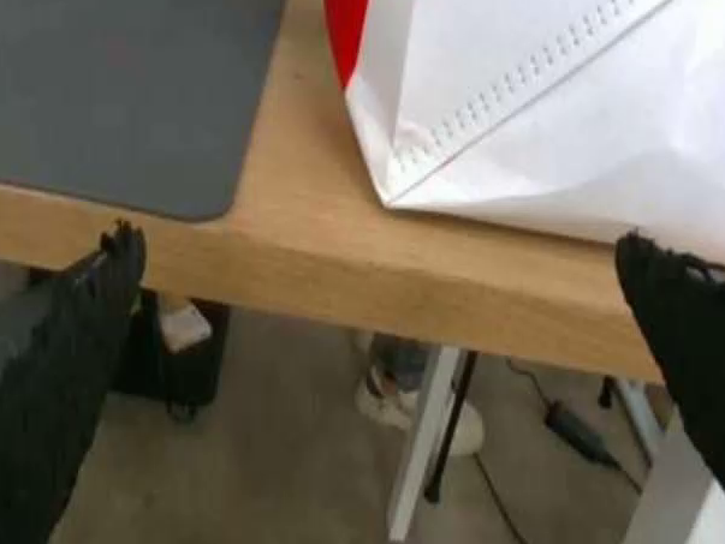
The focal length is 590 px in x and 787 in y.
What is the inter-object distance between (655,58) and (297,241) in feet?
0.448

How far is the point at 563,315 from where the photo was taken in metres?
0.214

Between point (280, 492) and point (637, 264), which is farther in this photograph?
point (280, 492)

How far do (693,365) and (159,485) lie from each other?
1057 mm

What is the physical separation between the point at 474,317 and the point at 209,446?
100.5 cm

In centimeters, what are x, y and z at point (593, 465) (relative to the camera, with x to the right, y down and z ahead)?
(53.2, 33.6, 137.5)

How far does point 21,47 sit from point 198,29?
10.5 centimetres

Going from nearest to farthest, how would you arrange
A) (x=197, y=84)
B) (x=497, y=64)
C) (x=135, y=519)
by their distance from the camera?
(x=497, y=64) → (x=197, y=84) → (x=135, y=519)

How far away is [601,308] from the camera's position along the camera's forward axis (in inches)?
8.50

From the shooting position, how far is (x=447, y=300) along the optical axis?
0.683 feet

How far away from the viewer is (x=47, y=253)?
0.634 feet

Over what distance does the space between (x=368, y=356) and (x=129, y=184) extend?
1.158 metres

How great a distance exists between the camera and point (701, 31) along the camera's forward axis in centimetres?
20.6

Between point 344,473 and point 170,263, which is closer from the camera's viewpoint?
point 170,263

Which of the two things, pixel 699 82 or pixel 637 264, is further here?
pixel 699 82

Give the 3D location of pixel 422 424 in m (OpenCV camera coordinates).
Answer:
(0.103, 0.201, 1.035)

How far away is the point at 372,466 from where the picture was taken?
3.926 ft

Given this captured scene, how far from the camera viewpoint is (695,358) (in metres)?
0.107

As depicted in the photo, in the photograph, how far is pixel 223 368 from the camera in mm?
1276

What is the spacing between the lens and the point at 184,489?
3.432 feet

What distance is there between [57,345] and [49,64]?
213mm

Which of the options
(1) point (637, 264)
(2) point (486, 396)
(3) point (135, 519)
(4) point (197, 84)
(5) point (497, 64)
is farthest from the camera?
(2) point (486, 396)

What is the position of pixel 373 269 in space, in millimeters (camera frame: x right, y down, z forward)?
(3, -1, 201)
